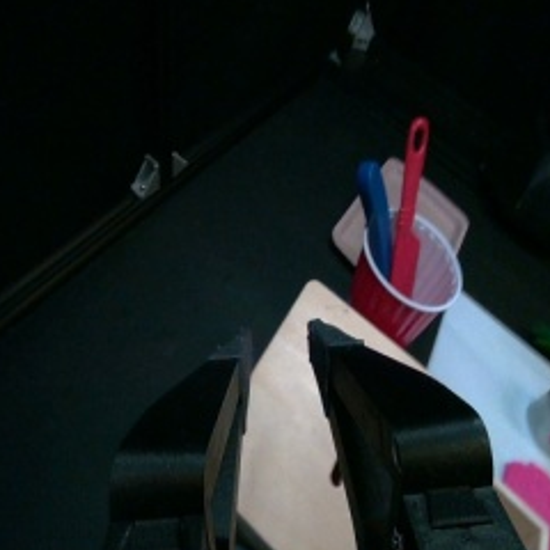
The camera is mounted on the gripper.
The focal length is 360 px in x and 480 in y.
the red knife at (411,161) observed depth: 14.6 inches.
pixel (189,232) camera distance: 18.3 inches.
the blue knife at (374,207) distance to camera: 14.3 inches.
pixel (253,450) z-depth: 9.1 inches.
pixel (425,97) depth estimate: 32.0 inches.
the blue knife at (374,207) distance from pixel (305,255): 5.8 inches.
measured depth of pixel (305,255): 19.5 inches.
